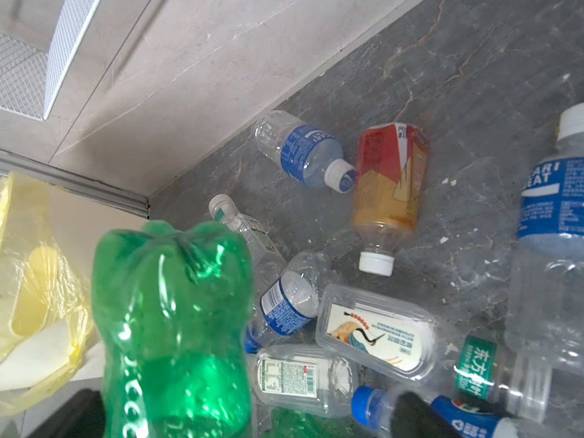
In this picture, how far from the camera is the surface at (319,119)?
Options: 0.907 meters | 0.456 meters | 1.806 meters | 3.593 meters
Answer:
0.456 meters
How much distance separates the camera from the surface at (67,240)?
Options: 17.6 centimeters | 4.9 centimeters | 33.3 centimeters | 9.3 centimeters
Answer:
33.3 centimeters
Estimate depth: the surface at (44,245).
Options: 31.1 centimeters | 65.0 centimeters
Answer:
31.1 centimeters
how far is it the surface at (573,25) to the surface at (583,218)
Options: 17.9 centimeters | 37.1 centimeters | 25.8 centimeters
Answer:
17.9 centimeters
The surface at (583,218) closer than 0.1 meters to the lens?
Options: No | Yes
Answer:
No
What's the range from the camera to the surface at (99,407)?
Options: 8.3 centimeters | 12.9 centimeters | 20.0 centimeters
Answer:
8.3 centimeters
